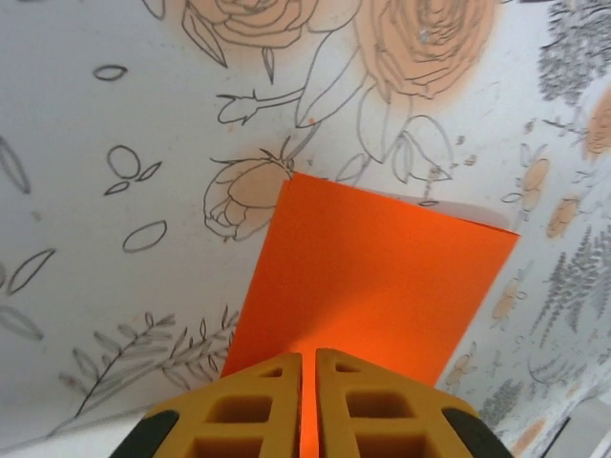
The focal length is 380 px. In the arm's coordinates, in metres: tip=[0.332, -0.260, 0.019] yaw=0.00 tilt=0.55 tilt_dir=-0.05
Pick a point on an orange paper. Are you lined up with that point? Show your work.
Orange paper: pixel (380, 279)
Going straight down, the gripper lands at: (294, 350)
Offset right in the image ≈ 0.027 m
Offset up in the image ≈ 0.013 m
Image right, in the arm's axes = (cos(yaw), sin(yaw)) = (cos(0.00), sin(0.00)) = (1.000, 0.000)
Image up, in the arm's axes = (-sin(yaw), cos(yaw)) = (0.000, 1.000)
Move = offset right × image right + offset up × image up = 0.027 × (1.000, 0.000) + 0.013 × (0.000, 1.000) = (0.027, 0.013) m
Target = tip + move = (0.332, -0.260) + (0.027, 0.013) = (0.359, -0.247) m
Distance to move = √(0.027² + 0.013²) = 0.030 m
Lined up (within 0.02 m)? 0.030 ≥ 0.02, so no
